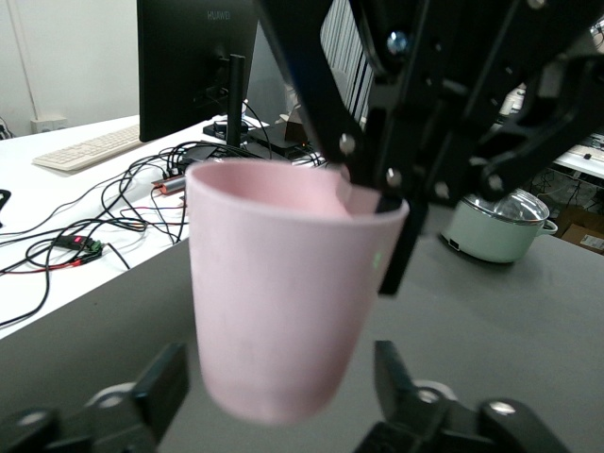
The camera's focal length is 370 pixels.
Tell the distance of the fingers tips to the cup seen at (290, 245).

about 3.3 in

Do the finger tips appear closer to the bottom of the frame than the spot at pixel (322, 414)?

no

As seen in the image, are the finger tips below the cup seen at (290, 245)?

yes

